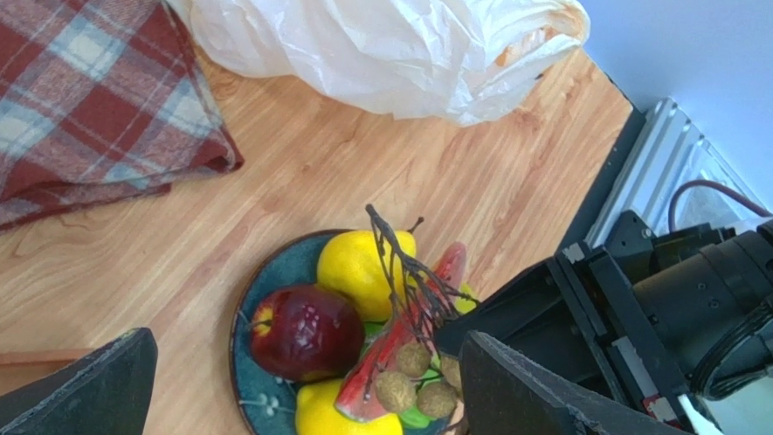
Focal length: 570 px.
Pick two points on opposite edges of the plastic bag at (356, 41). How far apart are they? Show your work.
Actual span ≈ 29.3 cm
Opposite edges: (195, 41), (584, 41)
Apparent span = 584 - 195 = 389 px
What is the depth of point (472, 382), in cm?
14.2
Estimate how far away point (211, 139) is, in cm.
42.8
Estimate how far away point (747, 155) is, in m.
0.757
